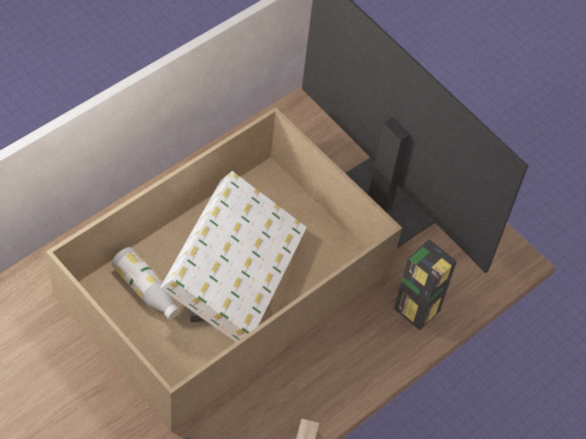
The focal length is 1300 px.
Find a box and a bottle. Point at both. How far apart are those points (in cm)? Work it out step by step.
Box: at (424, 284), depth ~ 260.8 cm
Bottle: at (144, 282), depth ~ 268.9 cm
Gap across the image ~ 57.0 cm
Depth gap = 268.9 - 260.8 = 8.1 cm
Total distance = sqrt(gap across the image**2 + depth gap**2) = sqrt(57.0**2 + 8.1**2) = 57.6 cm
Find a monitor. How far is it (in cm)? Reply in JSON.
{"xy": [410, 133], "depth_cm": 267.1}
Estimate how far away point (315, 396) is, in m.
2.635
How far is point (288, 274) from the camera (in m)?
2.789
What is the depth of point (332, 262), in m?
2.814
